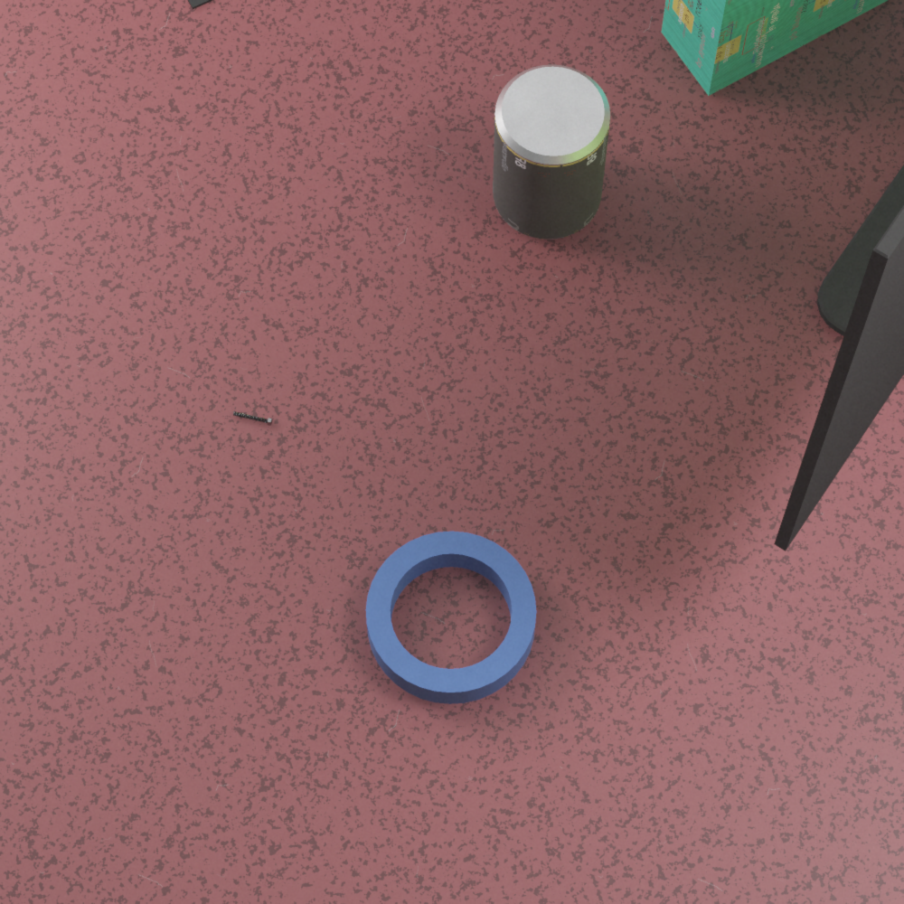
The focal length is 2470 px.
depth of the can at (550, 151) - 5 feet
the point at (574, 16) distance from viewpoint - 6 feet
the point at (836, 403) camera range - 4 feet
estimated depth of the point at (588, 177) - 5 feet
viewer distance to the point at (783, 626) - 5 feet
